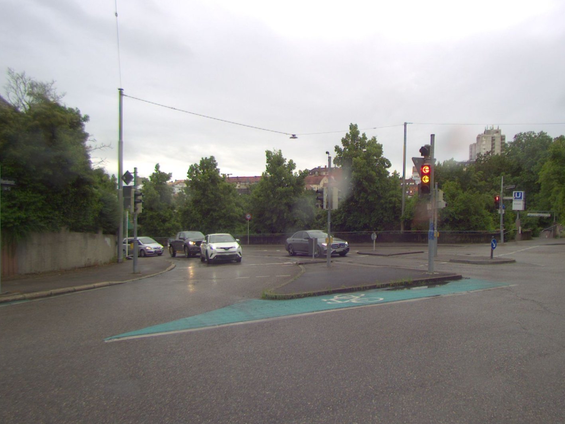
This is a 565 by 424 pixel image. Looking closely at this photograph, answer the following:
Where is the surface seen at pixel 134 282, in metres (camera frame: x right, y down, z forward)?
(-4.37, 2.02, 11.96)

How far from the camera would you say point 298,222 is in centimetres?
3843

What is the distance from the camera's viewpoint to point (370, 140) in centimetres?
3622

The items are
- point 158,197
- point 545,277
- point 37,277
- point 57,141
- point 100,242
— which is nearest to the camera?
point 545,277

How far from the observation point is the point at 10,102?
13.6 meters

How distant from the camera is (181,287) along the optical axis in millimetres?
10457

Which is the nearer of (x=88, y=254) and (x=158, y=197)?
(x=88, y=254)

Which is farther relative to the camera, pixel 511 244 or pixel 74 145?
pixel 511 244

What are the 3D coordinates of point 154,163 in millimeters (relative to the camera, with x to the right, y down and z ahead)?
(-16037, -5837, 50727)

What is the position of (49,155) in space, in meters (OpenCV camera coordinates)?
(-7.85, -1.82, 13.91)

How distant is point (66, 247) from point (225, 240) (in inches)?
278

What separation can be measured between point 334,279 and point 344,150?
988 inches

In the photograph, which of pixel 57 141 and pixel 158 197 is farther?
pixel 158 197

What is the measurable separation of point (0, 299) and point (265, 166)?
32437mm

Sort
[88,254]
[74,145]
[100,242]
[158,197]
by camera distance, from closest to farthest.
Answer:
[74,145] → [88,254] → [100,242] → [158,197]

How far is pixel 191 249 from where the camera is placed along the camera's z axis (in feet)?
89.4

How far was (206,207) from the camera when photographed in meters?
45.5

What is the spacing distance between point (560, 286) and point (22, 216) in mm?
16230

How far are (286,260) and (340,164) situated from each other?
18320 mm

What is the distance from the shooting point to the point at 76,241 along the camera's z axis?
55.7 feet

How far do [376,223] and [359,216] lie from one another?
1.60 meters

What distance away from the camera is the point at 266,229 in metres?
41.4

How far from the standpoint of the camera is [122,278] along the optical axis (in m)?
13.0
